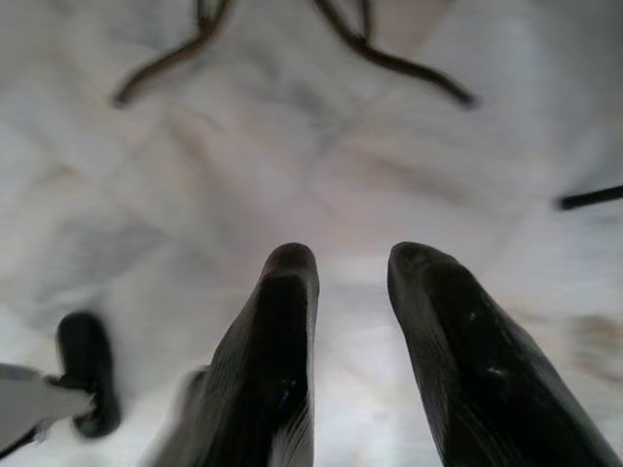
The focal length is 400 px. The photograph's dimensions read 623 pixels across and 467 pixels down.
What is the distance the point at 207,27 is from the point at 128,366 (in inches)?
20.67

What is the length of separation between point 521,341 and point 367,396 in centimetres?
61.4

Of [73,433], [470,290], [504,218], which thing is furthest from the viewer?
[504,218]

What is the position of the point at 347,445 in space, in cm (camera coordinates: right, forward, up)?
(5.4, 60.6, -33.6)

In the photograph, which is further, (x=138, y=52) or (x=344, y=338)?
(x=138, y=52)

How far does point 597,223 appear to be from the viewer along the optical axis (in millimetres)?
753

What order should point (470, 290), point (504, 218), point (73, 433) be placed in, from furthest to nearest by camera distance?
point (504, 218)
point (73, 433)
point (470, 290)

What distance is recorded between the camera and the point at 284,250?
0.308ft

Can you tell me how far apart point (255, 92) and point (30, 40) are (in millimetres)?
497

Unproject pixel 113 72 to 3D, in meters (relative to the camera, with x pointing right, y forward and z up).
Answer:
(-0.409, 0.797, 0.322)

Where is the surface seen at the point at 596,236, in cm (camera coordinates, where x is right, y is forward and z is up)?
(54.4, 74.6, -1.5)

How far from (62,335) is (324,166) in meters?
0.508

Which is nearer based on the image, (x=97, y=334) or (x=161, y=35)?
(x=97, y=334)

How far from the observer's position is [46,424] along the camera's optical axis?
43.9 centimetres

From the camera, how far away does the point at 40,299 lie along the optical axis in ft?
2.120

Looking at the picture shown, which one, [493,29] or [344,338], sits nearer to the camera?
[344,338]

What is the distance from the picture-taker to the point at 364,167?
738mm

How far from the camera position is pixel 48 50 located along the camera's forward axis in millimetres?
811

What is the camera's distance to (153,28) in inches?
32.07

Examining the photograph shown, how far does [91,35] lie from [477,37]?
81.2cm

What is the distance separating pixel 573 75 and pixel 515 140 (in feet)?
0.659

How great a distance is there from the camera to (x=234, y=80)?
0.778m

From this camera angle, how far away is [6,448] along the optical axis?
378mm
